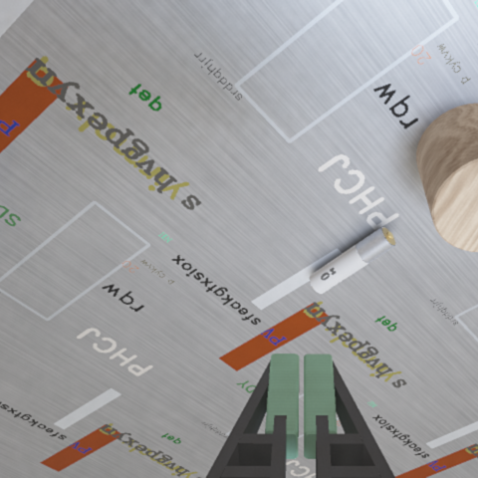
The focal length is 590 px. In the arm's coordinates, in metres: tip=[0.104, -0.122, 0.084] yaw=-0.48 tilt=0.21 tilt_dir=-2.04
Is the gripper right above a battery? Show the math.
Battery: at (353, 260)
Spot straight below the gripper: (302, 127)
Offset right in the image ≈ 0.023 m
Offset up in the image ≈ -0.062 m
Image right, in the arm's axes = (cos(yaw), sin(yaw)) = (cos(-0.48), sin(-0.48)) = (0.887, -0.462)
Image up, in the arm's axes = (-sin(yaw), cos(yaw)) = (0.462, 0.887)
Move = offset right * image right + offset up * image up = 0.023 * (0.887, -0.462) + (-0.062) * (0.462, 0.887) = (-0.008, -0.066) m
New position = tip + move = (0.104, -0.122) + (-0.008, -0.066) = (0.096, -0.188) m
Length of the move = sqrt((-0.008)^2 + (-0.066)^2) = 0.066 m
Lined up (within 0.02 m)? 0.066 >= 0.02, so no
